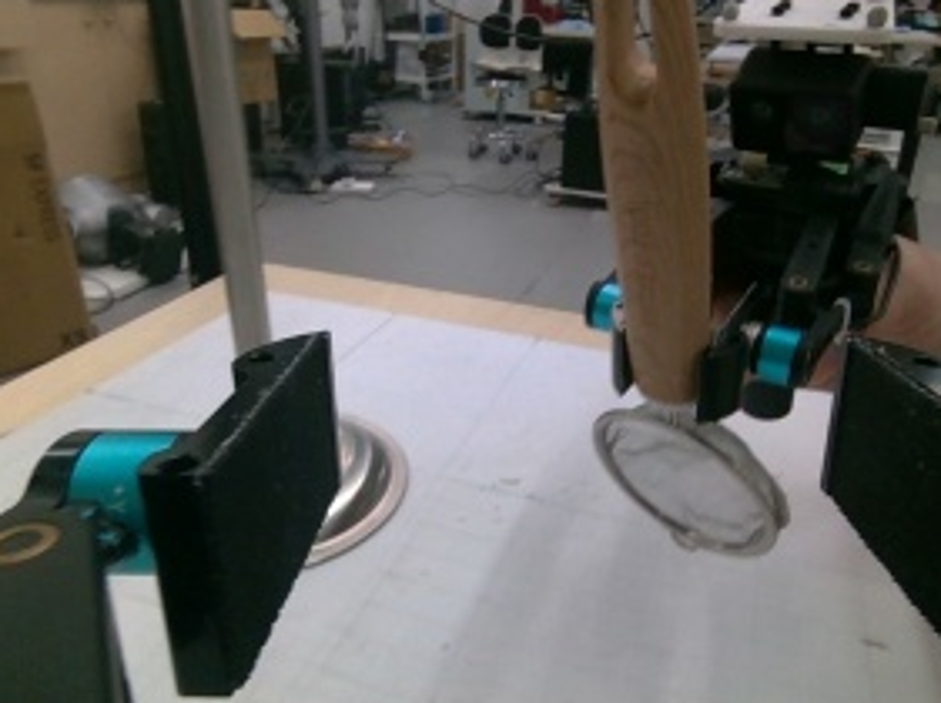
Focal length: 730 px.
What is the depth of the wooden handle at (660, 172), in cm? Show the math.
Actual size ≈ 2.2 cm
Endpoints: (607, 176), (707, 169)
Size in the image = √((707 - 607)² + (176 - 169)²) = 100 px
Distance from the camera = focal length × actual size / size in the image = 730 × 2.2 / 100 = 16.1 cm
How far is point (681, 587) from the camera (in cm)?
34.4
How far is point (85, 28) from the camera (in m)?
2.687
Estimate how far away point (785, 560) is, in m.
0.363
